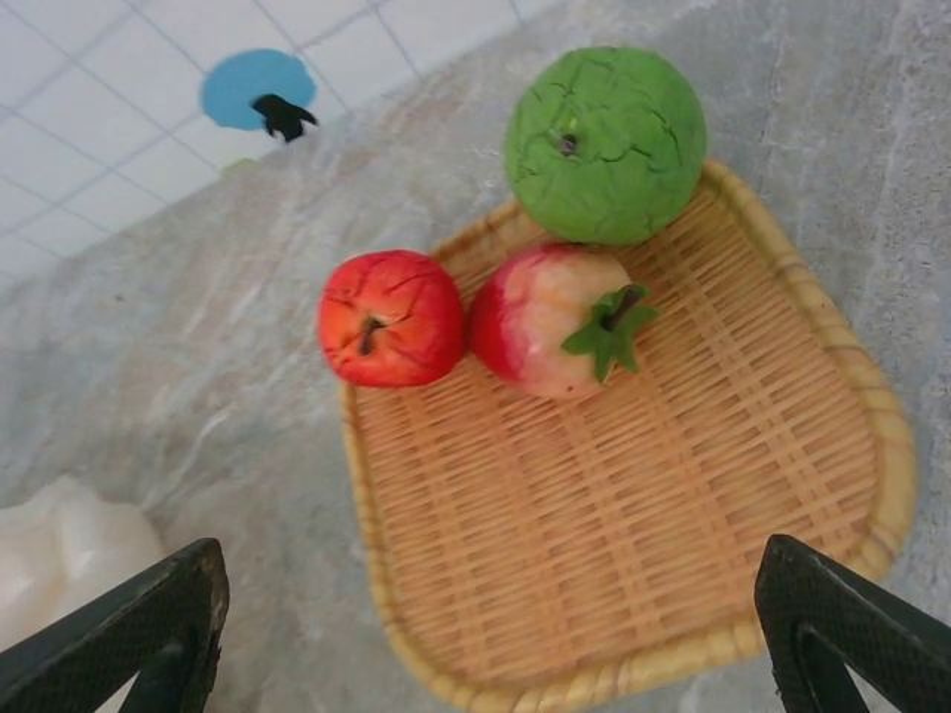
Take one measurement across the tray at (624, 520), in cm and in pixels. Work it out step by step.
Physical span: about 19.6 cm
Opposite edges: (383, 622), (852, 334)
Span in pixels = sqrt((852 - 383)^2 + (622 - 334)^2) = 550 px
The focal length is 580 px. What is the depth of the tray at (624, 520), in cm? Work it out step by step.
Distance from the camera = focal length * physical span / span in pixels = 580 * 19.6 / 550 = 20.7 cm
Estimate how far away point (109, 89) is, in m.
0.395
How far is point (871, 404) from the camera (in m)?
0.174
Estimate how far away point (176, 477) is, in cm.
35.3
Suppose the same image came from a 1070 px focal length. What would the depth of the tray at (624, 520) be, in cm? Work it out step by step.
Distance from the camera = focal length * physical span / span in pixels = 1070 * 19.6 / 550 = 38.1 cm
